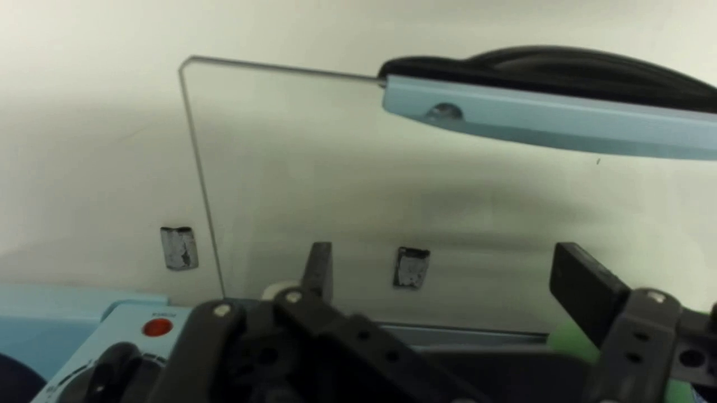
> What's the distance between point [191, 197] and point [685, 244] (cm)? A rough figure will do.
30 cm.
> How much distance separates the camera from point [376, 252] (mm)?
242 mm.
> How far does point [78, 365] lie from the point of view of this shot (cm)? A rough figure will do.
17 cm.
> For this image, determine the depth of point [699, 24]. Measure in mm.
210 mm.
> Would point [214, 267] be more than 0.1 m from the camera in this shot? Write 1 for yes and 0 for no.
1
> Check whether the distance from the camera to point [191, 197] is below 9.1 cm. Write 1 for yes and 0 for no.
0
